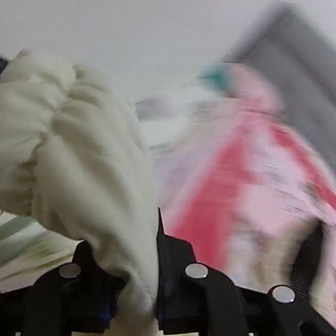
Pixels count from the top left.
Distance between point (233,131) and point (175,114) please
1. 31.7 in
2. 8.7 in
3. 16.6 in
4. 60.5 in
2

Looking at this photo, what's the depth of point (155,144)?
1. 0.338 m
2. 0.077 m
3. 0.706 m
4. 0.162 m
3

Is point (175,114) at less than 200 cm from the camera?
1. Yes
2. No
1

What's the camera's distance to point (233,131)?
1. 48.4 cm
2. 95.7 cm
2

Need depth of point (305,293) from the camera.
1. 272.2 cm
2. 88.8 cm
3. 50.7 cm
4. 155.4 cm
3

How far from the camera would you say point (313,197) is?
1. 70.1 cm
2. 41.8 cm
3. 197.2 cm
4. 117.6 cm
4

